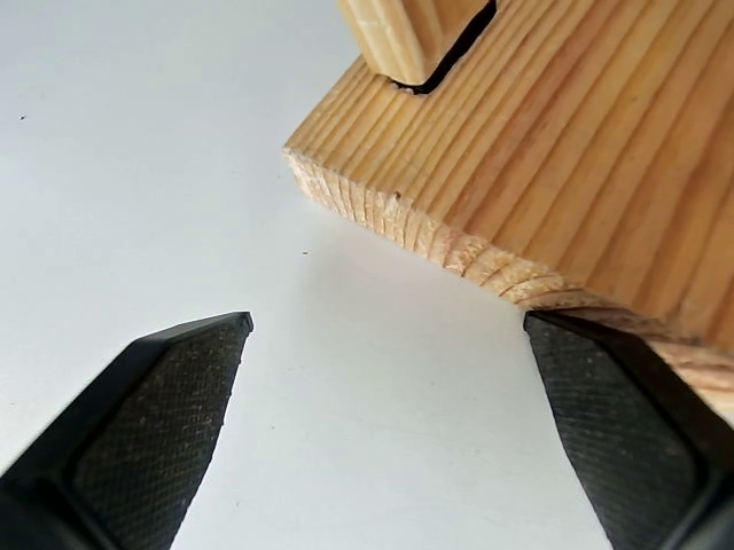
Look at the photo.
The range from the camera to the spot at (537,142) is 0.09 m.
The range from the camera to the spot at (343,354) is 0.10 m.
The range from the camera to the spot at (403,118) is 0.10 m.
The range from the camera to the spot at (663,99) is 0.09 m.
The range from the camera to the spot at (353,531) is 0.09 m.
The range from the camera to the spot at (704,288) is 0.07 m.
